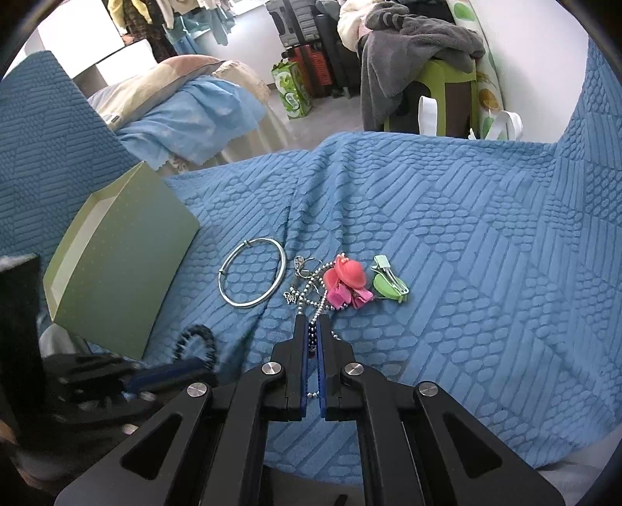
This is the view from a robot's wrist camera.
[request] The point at (294, 103) — depth in inches?
[reply] 46.9 inches
[request] From this vantage point, how far off is the point at (258, 341) in inches?
[reply] 6.5 inches
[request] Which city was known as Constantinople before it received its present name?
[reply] Istanbul.
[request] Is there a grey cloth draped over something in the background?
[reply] Yes, there is.
[request] The open green box located at (120, 253) and the point at (294, 103): distance in inches?
[reply] 54.0 inches
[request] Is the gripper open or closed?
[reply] Nearly closed, with a narrow gap.
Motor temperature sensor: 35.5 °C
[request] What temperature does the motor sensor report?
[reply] The motor sensor reports a temperature of 35.5 °C.
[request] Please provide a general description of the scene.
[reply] A black gripper reaches over a blue quilted cover on which several small accessories and a green box are lying. The accessories include a silver ring-shaped bangle, a beaded item with pink and red decorations, and a green clip. In the background are a bed with rumpled bedding, hanging clothes, luggage and a grey cloth draped over a piece of furniture.
